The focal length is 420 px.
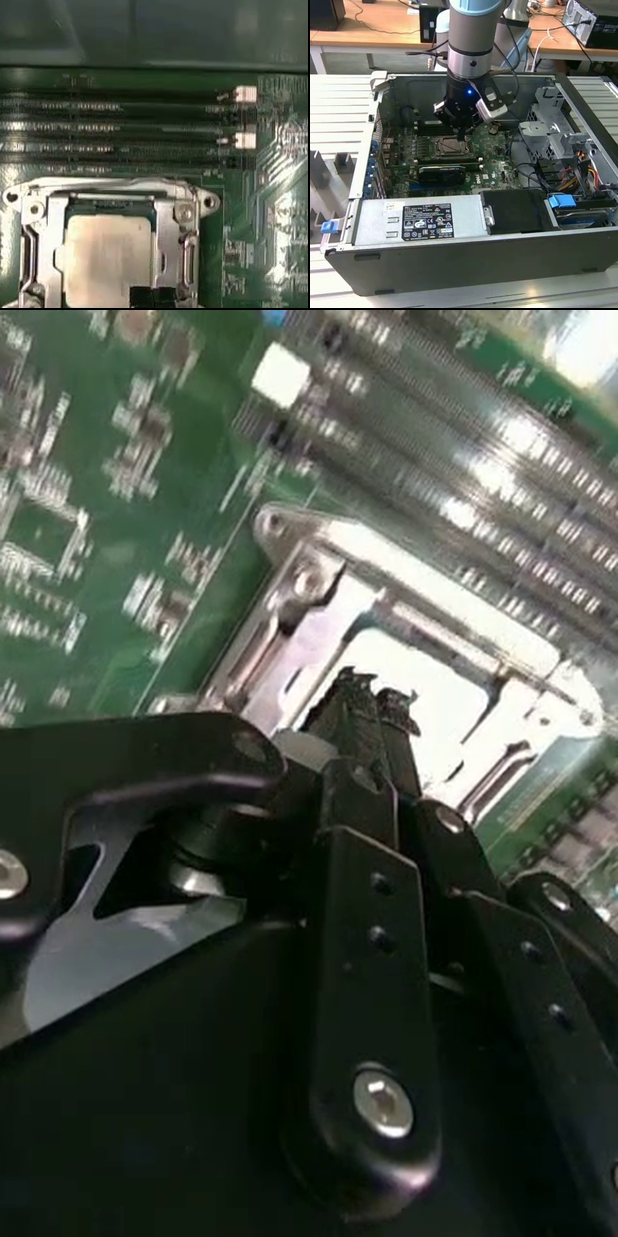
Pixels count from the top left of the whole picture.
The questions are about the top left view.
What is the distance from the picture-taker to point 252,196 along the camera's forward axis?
20.5 centimetres

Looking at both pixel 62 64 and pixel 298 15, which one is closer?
pixel 298 15

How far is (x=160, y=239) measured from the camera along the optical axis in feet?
0.636

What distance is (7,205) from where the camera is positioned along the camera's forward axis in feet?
0.647

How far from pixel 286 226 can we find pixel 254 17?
10.9 cm

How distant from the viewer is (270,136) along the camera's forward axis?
0.674ft

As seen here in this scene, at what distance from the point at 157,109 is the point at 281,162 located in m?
0.064

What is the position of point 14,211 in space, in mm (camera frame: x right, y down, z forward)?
(-66, 28, 197)

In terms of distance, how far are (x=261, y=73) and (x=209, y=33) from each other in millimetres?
62

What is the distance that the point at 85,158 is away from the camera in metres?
0.198

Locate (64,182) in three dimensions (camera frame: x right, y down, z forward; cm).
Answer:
(-4.3, 1.3, 19.8)

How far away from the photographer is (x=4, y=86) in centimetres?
19.7

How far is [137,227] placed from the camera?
0.193 metres

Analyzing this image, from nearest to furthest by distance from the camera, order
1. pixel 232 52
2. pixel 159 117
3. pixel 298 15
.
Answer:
pixel 298 15 → pixel 232 52 → pixel 159 117

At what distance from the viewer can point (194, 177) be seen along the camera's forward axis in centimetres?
20.3

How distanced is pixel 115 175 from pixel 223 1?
101 millimetres

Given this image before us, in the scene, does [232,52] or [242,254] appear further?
[242,254]

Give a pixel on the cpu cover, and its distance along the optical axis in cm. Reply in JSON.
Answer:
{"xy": [108, 196], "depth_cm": 19.6}
